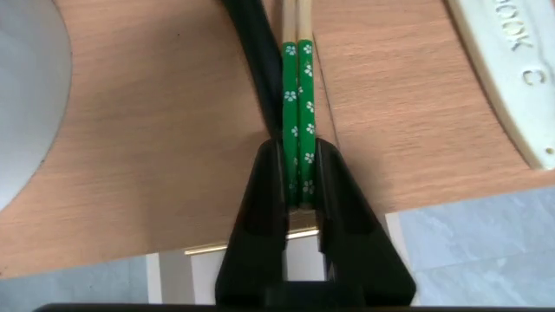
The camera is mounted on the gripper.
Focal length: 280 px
* **the black utensil located at column 251, row 60 range from camera (cm):** 13.0
* **the spot at column 110, row 203 camera depth (cm):** 13.1
* **the spot at column 64, row 78 camera range (cm):** 13.8
* **the spot at column 473, row 58 to the black utensil located at column 251, row 60 dist (cm):** 11.3
* **depth to the spot at column 280, row 112 (cm):** 12.8
* **the spot at column 473, row 58 distance to camera (cm):** 14.5
